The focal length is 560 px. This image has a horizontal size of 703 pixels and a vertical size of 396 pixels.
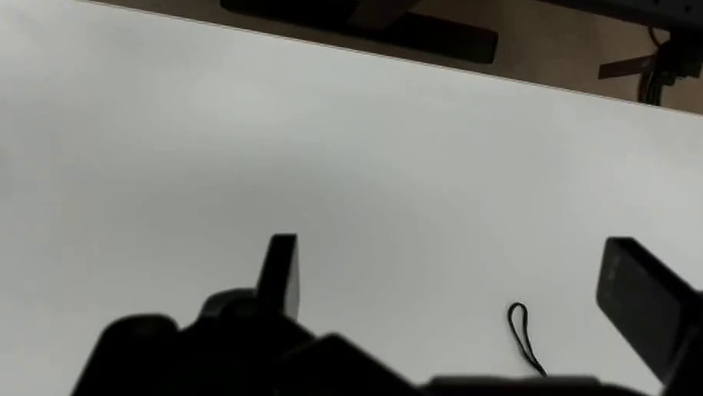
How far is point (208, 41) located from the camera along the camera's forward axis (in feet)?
1.650

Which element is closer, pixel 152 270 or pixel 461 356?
pixel 152 270

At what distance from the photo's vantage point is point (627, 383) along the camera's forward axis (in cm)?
60.3

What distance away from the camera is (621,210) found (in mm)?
573

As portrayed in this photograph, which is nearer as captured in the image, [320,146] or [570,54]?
[320,146]

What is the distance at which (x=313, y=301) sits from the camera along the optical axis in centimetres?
54.8

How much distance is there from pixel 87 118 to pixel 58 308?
178mm

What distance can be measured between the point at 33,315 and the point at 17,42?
9.65 inches

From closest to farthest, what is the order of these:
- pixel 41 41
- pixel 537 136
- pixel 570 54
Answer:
pixel 41 41 < pixel 537 136 < pixel 570 54

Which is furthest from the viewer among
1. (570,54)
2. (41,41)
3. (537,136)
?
(570,54)

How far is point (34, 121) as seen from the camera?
0.494 m

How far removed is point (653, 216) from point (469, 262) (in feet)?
0.646

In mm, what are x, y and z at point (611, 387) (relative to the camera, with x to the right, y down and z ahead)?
(45, 33, 97)

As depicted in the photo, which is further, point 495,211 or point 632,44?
point 632,44

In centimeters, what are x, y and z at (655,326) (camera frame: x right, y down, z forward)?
(7.1, 3.0, 13.3)

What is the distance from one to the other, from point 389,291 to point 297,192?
0.439 ft

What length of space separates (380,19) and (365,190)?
0.664 meters

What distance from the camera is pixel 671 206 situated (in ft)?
1.899

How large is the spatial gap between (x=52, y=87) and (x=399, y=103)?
31.1cm

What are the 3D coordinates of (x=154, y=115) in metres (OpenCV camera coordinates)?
(-0.178, -0.075, 0.506)

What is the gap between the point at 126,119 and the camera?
0.503 metres

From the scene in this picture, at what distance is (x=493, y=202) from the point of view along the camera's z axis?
55.6 cm

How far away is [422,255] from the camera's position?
55.5cm
